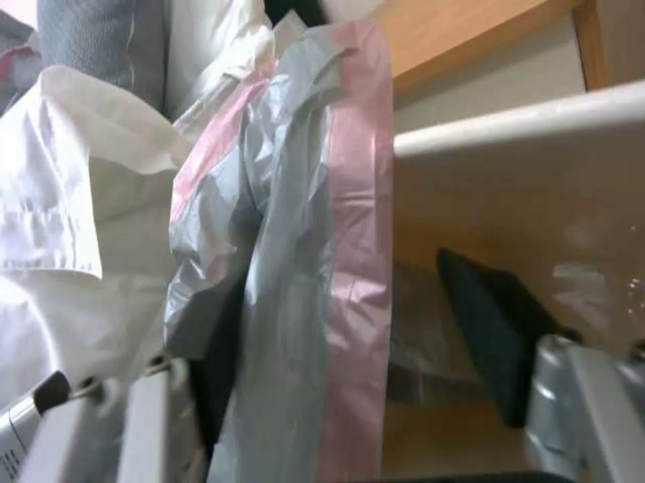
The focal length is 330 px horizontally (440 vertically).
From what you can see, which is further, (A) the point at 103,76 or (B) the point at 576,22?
(A) the point at 103,76

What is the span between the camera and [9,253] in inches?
12.76

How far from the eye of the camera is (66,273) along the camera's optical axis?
0.352 meters

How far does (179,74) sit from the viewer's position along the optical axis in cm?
60.3

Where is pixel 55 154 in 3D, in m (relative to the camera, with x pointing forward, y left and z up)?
(0.303, 0.252, 0.062)

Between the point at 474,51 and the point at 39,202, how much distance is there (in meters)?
0.409

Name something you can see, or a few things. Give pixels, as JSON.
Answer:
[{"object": "pink rim band", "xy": [356, 201]}]

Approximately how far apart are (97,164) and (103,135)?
0.096ft

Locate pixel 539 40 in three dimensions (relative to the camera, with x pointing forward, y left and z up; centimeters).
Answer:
(24.0, -16.1, 11.3)

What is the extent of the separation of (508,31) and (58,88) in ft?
1.276

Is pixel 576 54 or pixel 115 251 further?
pixel 115 251

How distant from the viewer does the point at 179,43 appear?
589mm

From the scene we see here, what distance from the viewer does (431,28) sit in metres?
0.324

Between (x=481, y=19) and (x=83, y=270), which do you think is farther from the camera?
(x=83, y=270)

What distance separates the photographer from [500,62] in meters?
0.262

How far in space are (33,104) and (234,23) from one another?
0.366 meters

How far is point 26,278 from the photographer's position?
0.337 m

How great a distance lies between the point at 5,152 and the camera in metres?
0.309
